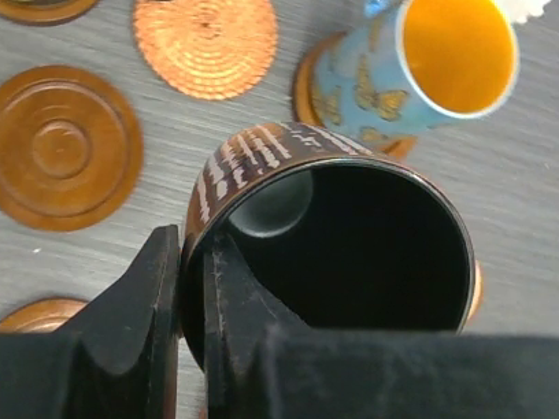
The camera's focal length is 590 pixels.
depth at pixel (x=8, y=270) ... 359 mm
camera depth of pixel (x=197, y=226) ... 133 mm
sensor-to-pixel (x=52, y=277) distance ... 370 mm
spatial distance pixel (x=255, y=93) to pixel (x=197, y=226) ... 316 mm
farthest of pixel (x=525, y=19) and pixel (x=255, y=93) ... pixel (x=525, y=19)
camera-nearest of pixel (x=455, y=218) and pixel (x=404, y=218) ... pixel (x=455, y=218)
